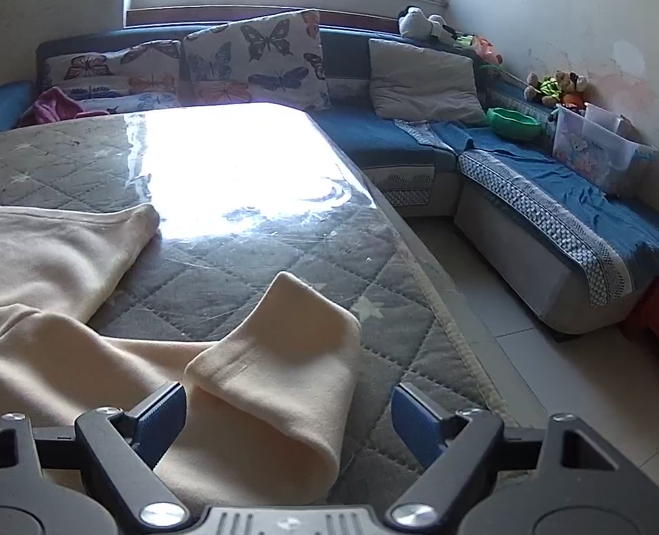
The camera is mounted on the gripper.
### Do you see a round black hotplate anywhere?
nope

### Does the photo show a sofa?
yep

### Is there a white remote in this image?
nope

### How far back from the lens is the hem seen at (57, 214)? Reply in plain English.
Maybe 1.0 ft.

